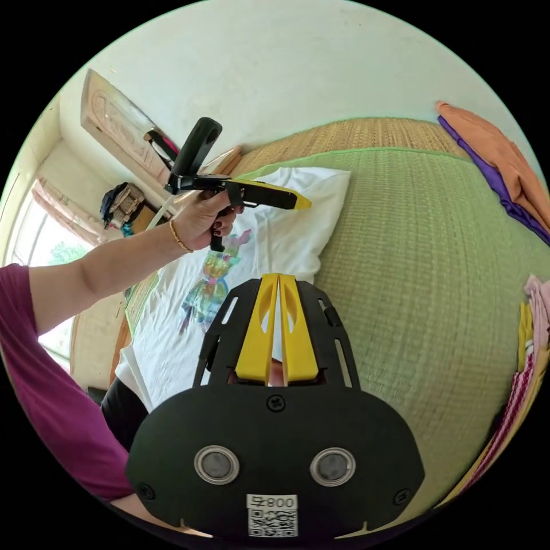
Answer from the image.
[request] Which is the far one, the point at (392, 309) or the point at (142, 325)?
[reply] The point at (142, 325).
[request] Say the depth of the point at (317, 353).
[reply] Approximately 6.6 cm.
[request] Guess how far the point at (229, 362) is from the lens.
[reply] Approximately 6.2 cm.
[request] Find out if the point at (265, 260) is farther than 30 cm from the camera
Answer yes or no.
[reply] No.
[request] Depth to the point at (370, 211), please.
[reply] Approximately 19.6 cm.
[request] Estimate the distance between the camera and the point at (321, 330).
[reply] Approximately 7.6 cm.
